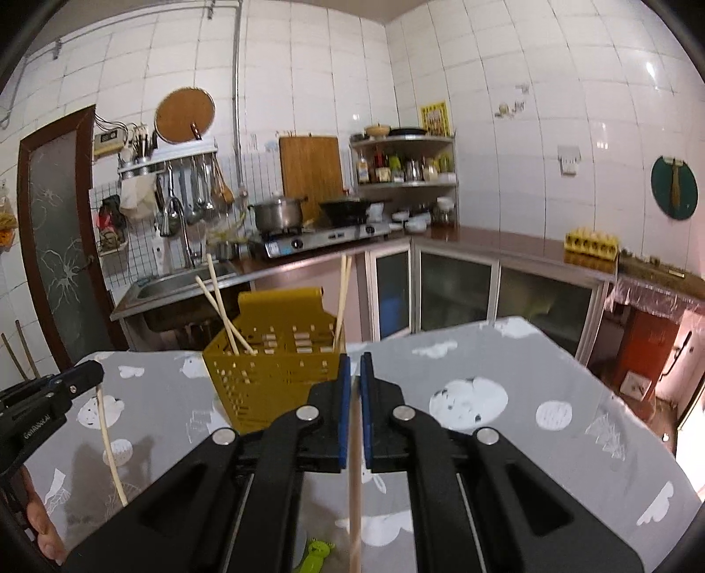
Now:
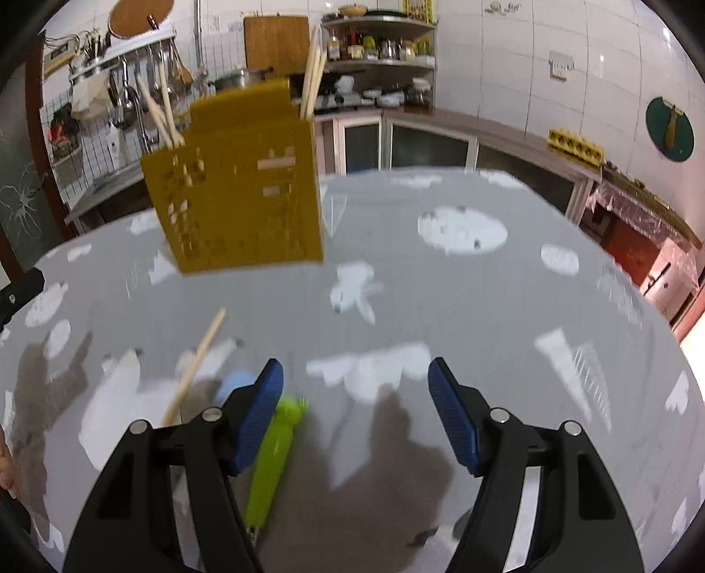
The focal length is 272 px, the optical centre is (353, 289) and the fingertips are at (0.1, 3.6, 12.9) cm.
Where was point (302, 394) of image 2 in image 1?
[330, 539]
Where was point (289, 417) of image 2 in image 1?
[322, 552]
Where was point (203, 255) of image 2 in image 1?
[255, 427]
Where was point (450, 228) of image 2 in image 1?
[457, 404]
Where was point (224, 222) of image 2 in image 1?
[274, 411]
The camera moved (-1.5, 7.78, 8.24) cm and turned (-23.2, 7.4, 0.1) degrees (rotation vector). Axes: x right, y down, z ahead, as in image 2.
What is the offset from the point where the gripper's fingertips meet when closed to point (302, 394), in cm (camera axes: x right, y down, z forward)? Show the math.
Match in image 1: (330, 539)
Lens distortion: too large to triangulate
Estimated depth ≈ 15.4 cm
Right of the camera ≈ -3.1 cm
Down from the camera ≈ 6.4 cm
Offset = (right, down, depth) − fingertips = (-3.1, 6.4, 15.4) − (0.1, 3.6, 12.9) = (-3.2, 2.8, 2.5) cm
Between the fingers? no
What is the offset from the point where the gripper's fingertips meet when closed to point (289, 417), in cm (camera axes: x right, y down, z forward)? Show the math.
Match in image 1: (322, 552)
Lens distortion: too large to triangulate
Estimated depth ≈ 13.5 cm
Right of the camera ≈ -3.5 cm
Down from the camera ≈ 7.1 cm
Offset = (right, down, depth) − fingertips = (-3.5, 7.1, 13.5) − (0.1, 3.6, 12.9) = (-3.6, 3.5, 0.6) cm
Between the fingers? no
